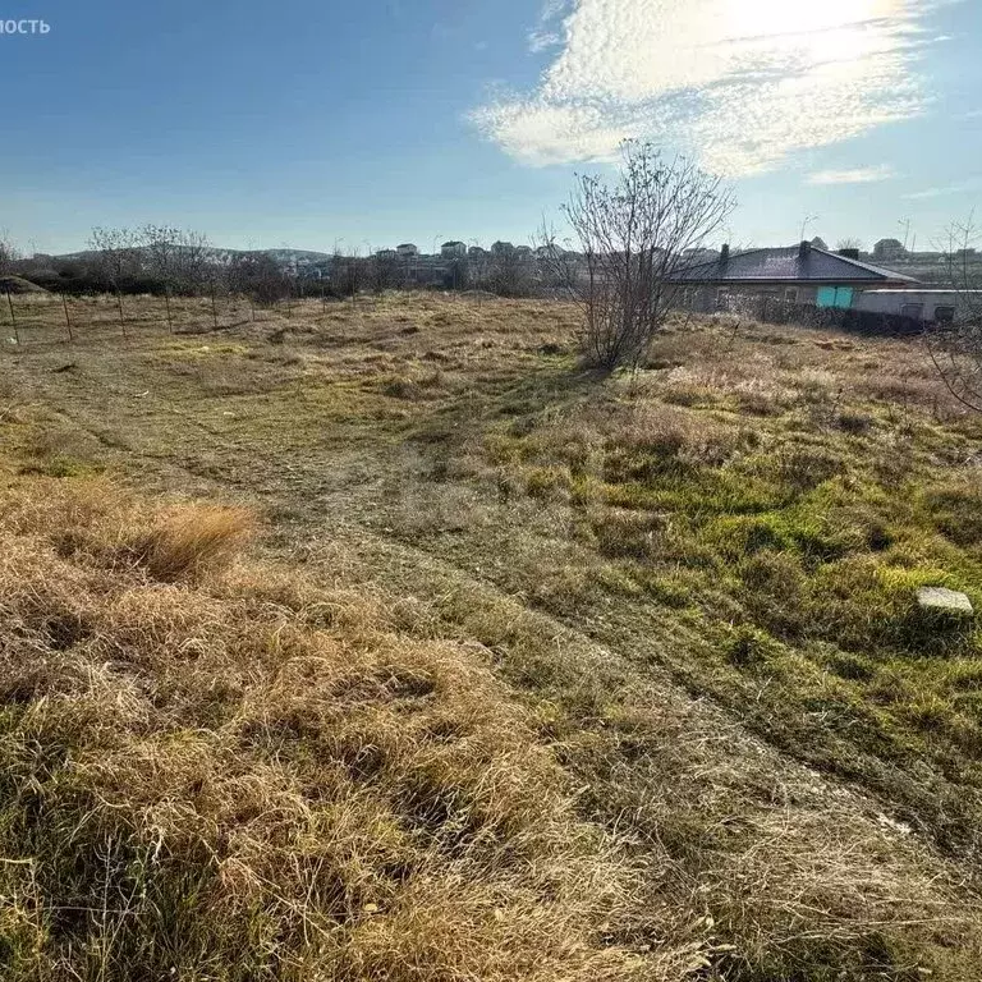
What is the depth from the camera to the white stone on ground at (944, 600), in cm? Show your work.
Opposite edges: (916, 596), (971, 604)
True span across the view ≈ 33.2 cm
Span in pixels = √((971 − 916)² + (604 − 596)²) = 56 px
Focal length ≈ 630 px
Depth = focal length × true span ÷ span in pixels = 630 × 33.2 ÷ 56 = 373.5 cm
